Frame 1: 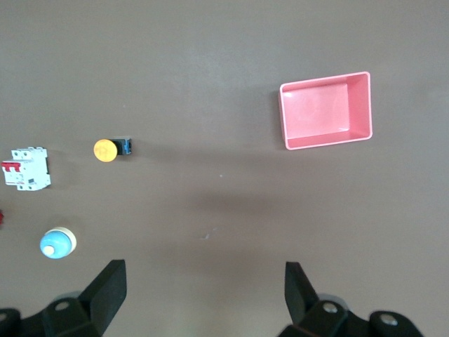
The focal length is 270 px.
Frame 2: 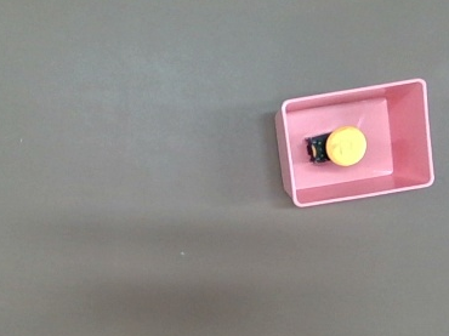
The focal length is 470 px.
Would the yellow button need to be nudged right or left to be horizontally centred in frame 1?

right

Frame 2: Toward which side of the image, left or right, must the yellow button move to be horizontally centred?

left

